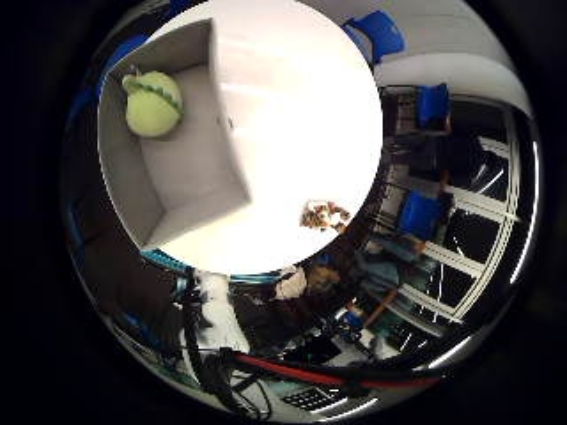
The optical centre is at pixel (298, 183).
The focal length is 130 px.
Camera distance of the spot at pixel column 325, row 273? 110.1 centimetres
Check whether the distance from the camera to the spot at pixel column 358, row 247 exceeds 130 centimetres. yes
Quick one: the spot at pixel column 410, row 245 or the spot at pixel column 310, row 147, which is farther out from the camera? the spot at pixel column 410, row 245
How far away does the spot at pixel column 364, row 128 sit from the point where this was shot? 53.1 centimetres
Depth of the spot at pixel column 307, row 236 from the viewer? 48.5 centimetres
